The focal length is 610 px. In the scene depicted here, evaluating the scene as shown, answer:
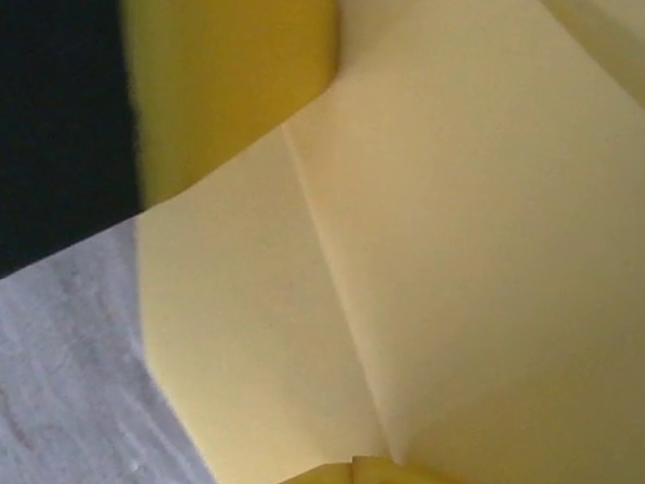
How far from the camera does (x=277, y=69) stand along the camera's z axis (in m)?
0.077

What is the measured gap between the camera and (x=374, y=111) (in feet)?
0.290

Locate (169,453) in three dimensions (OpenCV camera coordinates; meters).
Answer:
(-0.035, 0.048, 0.139)

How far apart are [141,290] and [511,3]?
96 millimetres

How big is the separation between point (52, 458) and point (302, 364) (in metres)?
0.114

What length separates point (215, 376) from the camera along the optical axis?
0.123 meters

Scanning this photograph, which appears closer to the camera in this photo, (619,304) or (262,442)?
(619,304)

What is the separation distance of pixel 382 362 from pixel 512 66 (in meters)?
0.047

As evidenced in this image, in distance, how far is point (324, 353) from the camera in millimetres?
102

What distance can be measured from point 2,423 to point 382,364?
0.529 ft

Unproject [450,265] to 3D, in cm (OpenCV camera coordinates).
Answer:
(1.8, 0.3, 8.4)

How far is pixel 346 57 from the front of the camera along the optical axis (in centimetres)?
9.0

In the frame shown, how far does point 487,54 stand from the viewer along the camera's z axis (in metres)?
0.076

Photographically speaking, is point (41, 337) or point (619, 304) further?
point (41, 337)

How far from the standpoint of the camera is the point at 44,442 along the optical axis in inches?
7.15

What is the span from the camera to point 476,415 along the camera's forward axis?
0.279 ft

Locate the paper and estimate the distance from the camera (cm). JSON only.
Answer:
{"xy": [517, 245], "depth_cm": 7.7}
